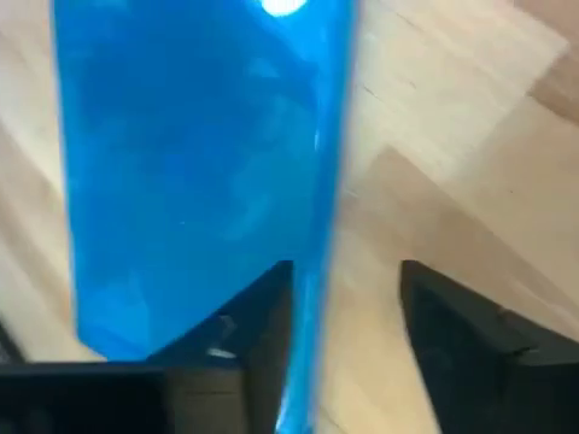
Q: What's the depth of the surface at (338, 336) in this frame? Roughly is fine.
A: 130 millimeters
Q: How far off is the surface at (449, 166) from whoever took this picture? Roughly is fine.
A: 99 millimeters
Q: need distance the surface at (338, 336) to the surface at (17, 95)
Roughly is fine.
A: 217 millimeters
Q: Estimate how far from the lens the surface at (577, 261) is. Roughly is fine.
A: 86 millimeters
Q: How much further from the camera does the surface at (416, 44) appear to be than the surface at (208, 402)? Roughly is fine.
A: 53 millimeters
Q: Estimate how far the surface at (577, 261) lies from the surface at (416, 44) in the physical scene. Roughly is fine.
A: 66 millimeters
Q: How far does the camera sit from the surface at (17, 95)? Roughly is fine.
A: 223 millimeters
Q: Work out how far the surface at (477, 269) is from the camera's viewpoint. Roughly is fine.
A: 100 millimeters
